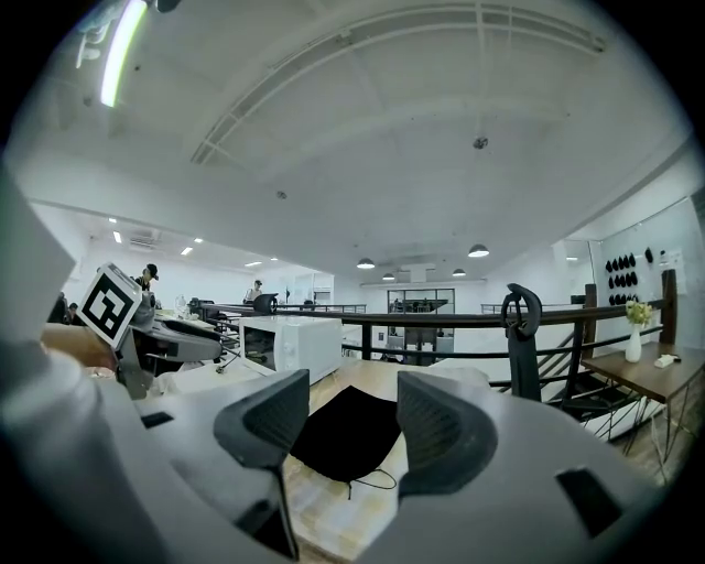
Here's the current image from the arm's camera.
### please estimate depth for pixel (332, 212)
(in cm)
Around 367.3 cm.

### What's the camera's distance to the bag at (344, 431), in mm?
Around 342 mm.

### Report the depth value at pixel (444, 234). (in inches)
Around 164.0 in.

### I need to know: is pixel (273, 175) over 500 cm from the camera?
No.

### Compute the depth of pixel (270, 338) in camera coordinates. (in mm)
Around 616 mm.

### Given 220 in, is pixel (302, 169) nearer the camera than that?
Yes.

